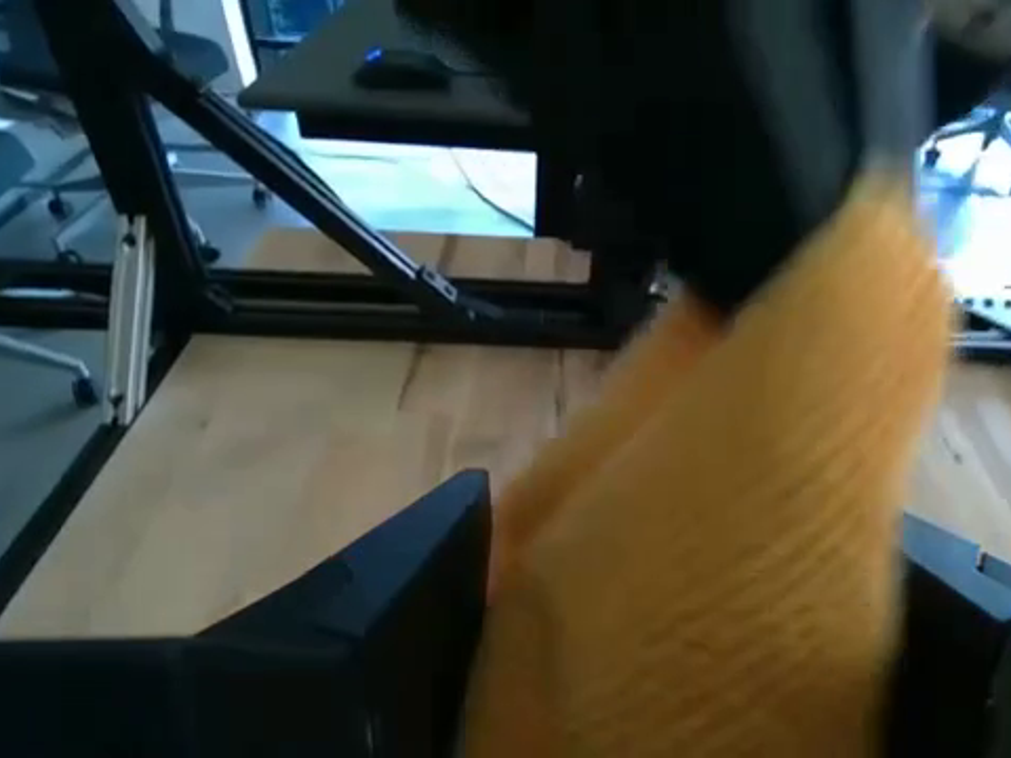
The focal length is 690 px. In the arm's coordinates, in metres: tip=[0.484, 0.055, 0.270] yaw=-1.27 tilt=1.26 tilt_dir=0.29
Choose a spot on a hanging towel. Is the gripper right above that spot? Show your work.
Hanging towel: at (738, 506)
Spot straight below the gripper: (646, 496)
Offset right in the picture ≈ 0.003 m
Offset up in the picture ≈ -0.028 m
Picture right, in the arm's axes = (cos(yaw), sin(yaw)) = (cos(-1.27), sin(-1.27)) = (0.296, -0.955)
Picture up, in the arm's axes = (-sin(yaw), cos(yaw)) = (0.955, 0.296)
Move = offset right · picture right + offset up · picture up = 0.003 · (0.296, -0.955) + (-0.028) · (0.955, 0.296) = (-0.026, -0.011) m
Goal = tip + move = (0.484, 0.055) + (-0.026, -0.011) = (0.458, 0.044) m
Length of the move = √((-0.026)² + (-0.011)²) = 0.028 m
Lined up (within 0.02 m)? 0.028 ≥ 0.02, so no
